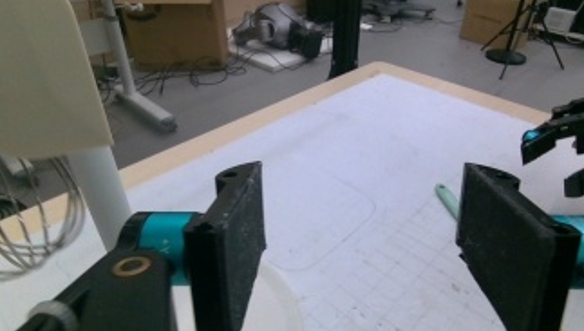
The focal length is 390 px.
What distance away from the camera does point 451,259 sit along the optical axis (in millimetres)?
367

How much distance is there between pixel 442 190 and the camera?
1.468 feet

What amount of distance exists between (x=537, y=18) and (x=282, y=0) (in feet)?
6.811

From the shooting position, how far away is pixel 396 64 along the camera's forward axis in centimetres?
256.6

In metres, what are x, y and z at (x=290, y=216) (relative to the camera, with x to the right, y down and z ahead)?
(-0.001, 0.054, 0.421)

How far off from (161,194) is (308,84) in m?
1.908

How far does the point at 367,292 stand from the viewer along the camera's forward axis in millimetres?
338

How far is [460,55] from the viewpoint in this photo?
2707 mm

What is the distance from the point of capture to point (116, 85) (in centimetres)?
212.5

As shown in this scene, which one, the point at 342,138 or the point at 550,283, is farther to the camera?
the point at 342,138

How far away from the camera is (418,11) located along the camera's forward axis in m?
3.515

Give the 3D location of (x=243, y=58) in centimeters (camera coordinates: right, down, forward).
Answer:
(-30.2, -67.3, 252.5)

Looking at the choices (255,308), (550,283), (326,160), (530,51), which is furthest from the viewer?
(530,51)

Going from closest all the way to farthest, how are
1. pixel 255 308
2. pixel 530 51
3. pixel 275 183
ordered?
pixel 255 308, pixel 275 183, pixel 530 51

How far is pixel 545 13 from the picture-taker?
118.95 inches

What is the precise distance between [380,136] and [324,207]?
7.01 inches

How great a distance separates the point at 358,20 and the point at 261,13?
127.0 cm

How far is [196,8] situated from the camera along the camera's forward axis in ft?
7.287

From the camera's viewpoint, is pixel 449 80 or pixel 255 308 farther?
pixel 449 80

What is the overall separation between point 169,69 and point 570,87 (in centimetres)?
243.3

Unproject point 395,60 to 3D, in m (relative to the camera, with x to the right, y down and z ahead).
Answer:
(0.697, -0.705, 2.604)

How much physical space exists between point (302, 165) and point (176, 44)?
208.3 centimetres
